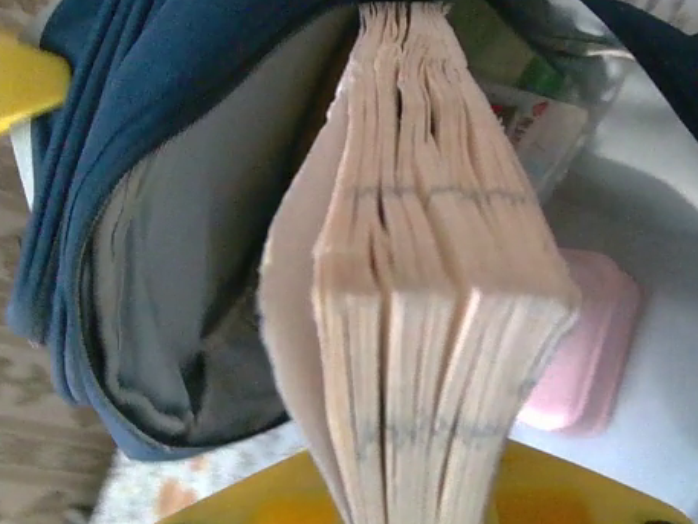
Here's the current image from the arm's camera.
(1) Tell me the distance from the viewpoint to the pink flat case at <588, 338>. Report lengths in m.
Solution: approx. 0.266 metres
(2) Please tell me the depth of point <680, 413> as seen from the camera. Report lengths in m.
Solution: approx. 0.260 metres
(3) Say whether point <576, 388> sits closer to the lens than point <355, 277> does. (Y/N)
Solution: N
(4) depth of point <35, 483>
Report lengths in m.
Solution: approx. 0.739 metres
(5) Compute the depth difference, point <177, 488> minus point <648, 251>. Report lengths in m.
Solution: approx. 0.319 metres
